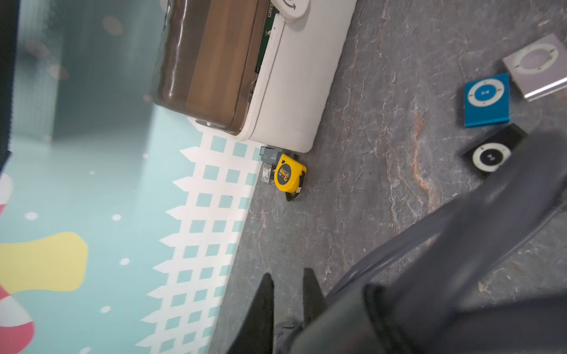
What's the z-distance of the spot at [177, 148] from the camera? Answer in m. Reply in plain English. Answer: The depth is 0.379 m.
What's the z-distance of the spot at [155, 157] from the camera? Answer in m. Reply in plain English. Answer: The depth is 0.363 m.
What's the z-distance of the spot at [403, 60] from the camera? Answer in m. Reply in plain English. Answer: The depth is 0.243 m.
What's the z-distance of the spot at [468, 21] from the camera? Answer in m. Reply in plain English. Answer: The depth is 0.200 m.
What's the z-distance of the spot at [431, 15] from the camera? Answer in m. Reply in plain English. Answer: The depth is 0.226 m.
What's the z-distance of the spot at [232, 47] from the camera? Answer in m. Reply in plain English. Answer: The depth is 0.210 m.
